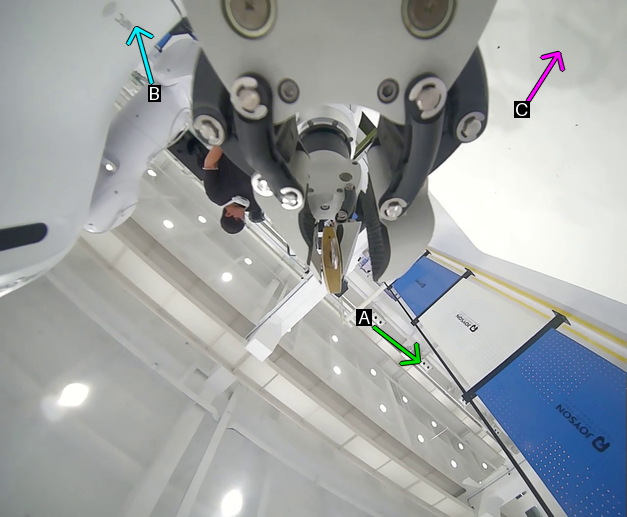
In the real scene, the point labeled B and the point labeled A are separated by 8.34 meters, point to point.
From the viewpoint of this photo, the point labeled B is 0.18 meters away.
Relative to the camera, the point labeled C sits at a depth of 0.18 meters.
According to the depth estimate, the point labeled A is 7.18 meters from the camera.
